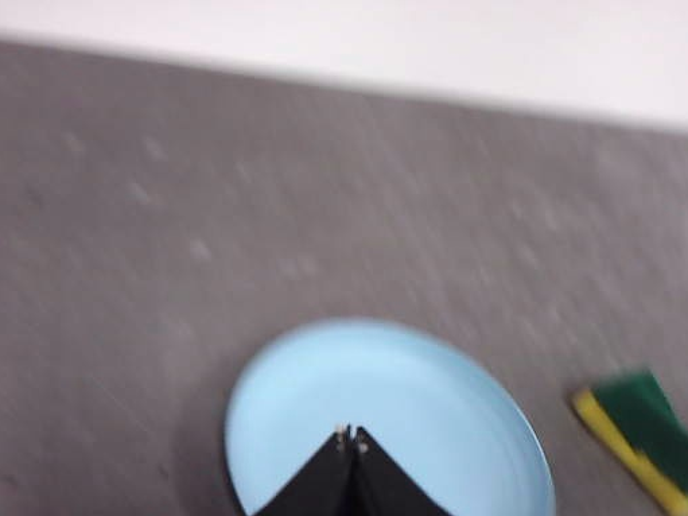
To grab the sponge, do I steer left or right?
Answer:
right
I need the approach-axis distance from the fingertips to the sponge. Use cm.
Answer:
27.1 cm
